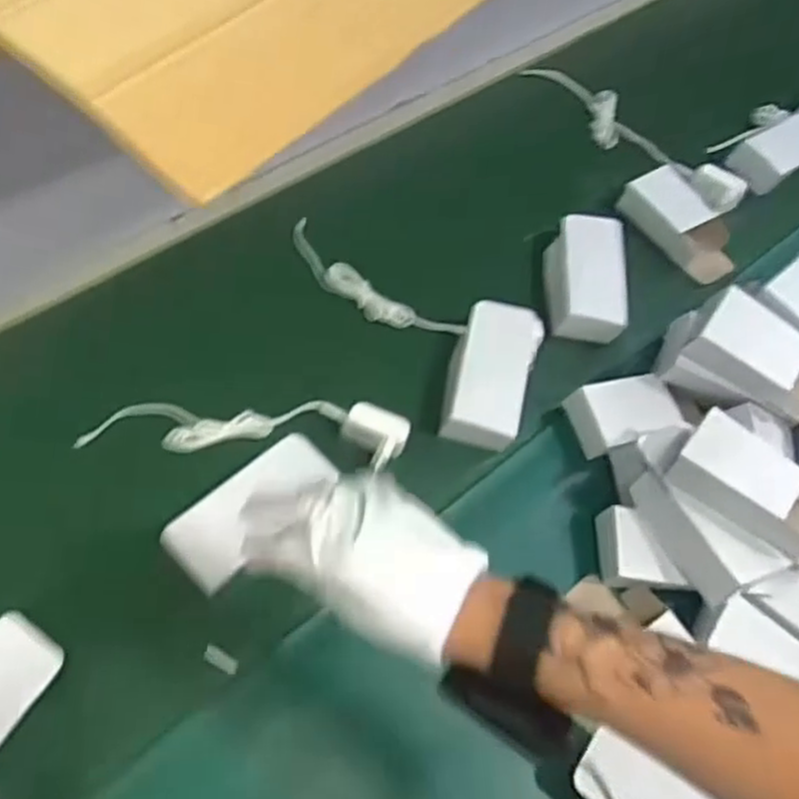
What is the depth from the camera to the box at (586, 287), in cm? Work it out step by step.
Opposite edges: (582, 214), (587, 342)
Real span across the view ~ 14.0 cm
Apparent span = sqrt((587 - 582)**2 + (342 - 214)**2) = 128 px
Focal length ~ 750 px
Depth = focal length * real span / apparent span = 750 * 14.0 / 128 = 82.0 cm
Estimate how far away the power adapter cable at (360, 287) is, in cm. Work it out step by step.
Opposite edges: (294, 224), (460, 335)
Real span across the view ~ 21.4 cm
Apparent span = sqrt((460 - 294)**2 + (335 - 224)**2) = 200 px
Depth = focal length * real span / apparent span = 750 * 21.4 / 200 = 80.2 cm
